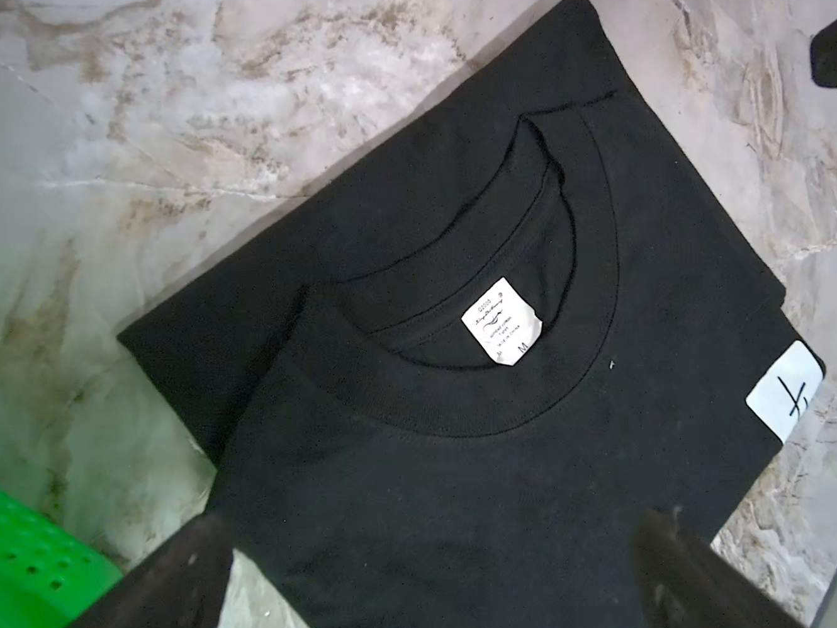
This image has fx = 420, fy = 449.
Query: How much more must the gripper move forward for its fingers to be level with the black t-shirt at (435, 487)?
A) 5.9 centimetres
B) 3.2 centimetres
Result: A) 5.9 centimetres
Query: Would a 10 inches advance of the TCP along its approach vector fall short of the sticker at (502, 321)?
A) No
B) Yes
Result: A) No
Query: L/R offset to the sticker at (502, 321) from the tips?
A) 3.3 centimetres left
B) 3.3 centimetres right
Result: B) 3.3 centimetres right
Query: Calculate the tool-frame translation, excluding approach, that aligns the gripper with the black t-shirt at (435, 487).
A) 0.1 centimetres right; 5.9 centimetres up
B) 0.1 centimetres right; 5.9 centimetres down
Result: B) 0.1 centimetres right; 5.9 centimetres down
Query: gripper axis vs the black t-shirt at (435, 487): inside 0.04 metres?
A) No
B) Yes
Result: A) No
